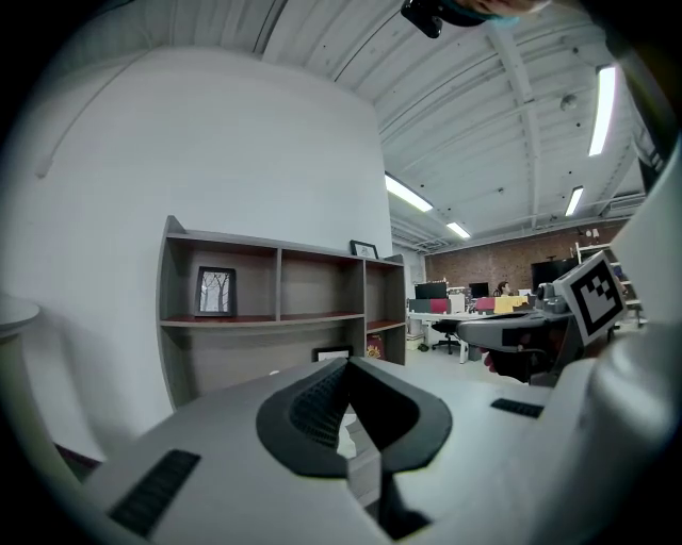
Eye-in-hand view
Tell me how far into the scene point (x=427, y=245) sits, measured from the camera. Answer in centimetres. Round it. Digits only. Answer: 458
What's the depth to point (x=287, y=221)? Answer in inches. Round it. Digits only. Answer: 23
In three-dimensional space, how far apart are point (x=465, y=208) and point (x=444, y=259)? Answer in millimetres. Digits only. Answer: 2264
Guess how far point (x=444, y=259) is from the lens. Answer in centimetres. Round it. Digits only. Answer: 477
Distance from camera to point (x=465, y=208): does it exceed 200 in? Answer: No
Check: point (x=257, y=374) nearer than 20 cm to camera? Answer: No
